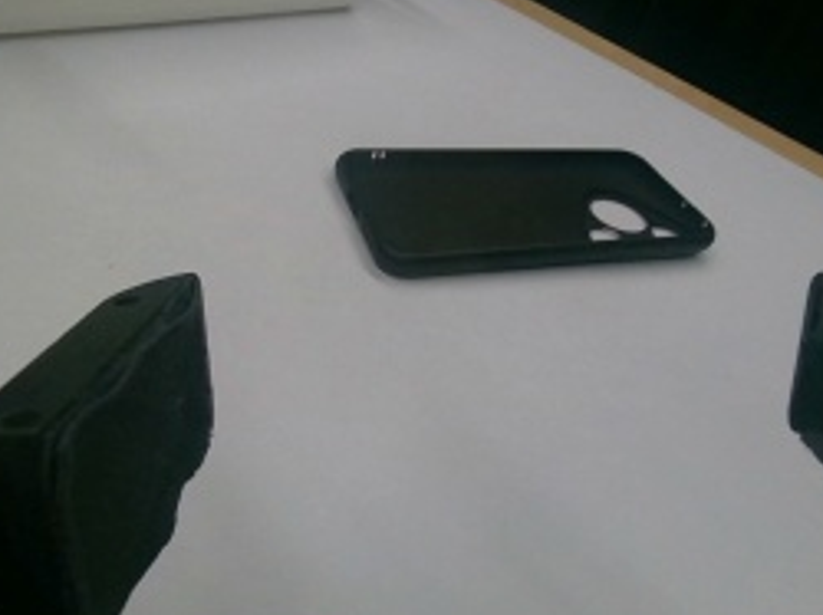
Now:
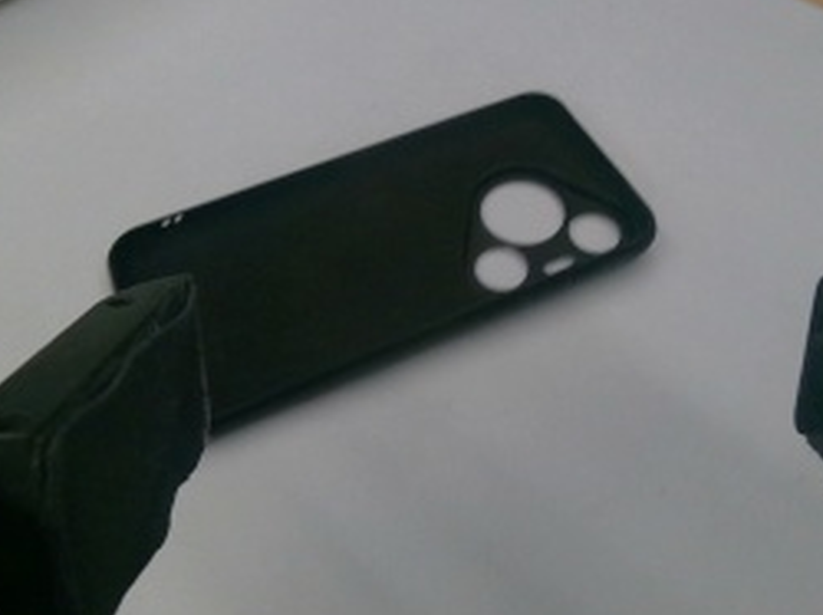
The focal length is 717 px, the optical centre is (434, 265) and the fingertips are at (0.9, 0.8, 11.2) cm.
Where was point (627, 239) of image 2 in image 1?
[693, 237]
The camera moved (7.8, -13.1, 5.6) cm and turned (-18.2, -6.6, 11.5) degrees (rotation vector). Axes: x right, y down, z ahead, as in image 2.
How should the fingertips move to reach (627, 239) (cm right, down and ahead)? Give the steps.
In image 1: (693, 237)
Lens distortion: small
With the camera's turn undone = (693, 237) rotated by (18.2, 6.6, -11.5) degrees = (780, -78)
Shift in y = -78 - 239 = -317 px
Pixels from centre = -78 - 265 = -343 px
Depth = (focal length · move down - pixels from centre · move ahead) / shift = (717 · (-13.1) - (-343) · 5.6) / (-317) = (-9392.7 - (-1920.8)) / (-317) = -7471.9 / (-317) = 23.6 cm
Right of the camera = (x - centre x) · depth / focal length = (627 - 434) · 23.6 / 717 = 6.4 cm
Down from the camera = (y - centre y) · depth / focal length = (239 - 265) · 23.6 / 717 = -0.9 cm
Offset = (right, down, depth) - fingertips = (6.4, -0.9, 23.6) - (0.9, 0.8, 11.2) = (5.5, -1.7, 12.4) cm
If I closed now, would that point be between the fingertips? no
